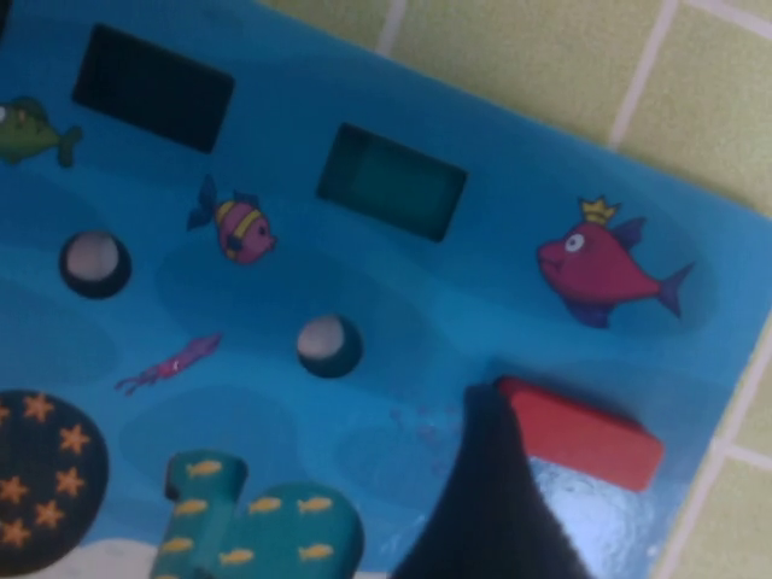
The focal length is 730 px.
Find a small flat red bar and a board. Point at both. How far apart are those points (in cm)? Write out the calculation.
Small flat red bar: pixel (580, 433), depth ≈ 14.9 cm
Board: pixel (362, 302), depth ≈ 14.8 cm
Gap across the image ≈ 5.2 cm
Depth gap = 14.9 - 14.8 = 0.1 cm
Distance = sqrt(gap across the image^2 + depth gap^2) = sqrt(5.2^2 + 0.1^2) = 5.2 cm
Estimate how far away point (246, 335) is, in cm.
14.8
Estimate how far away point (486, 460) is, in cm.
8.8
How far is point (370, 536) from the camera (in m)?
0.157
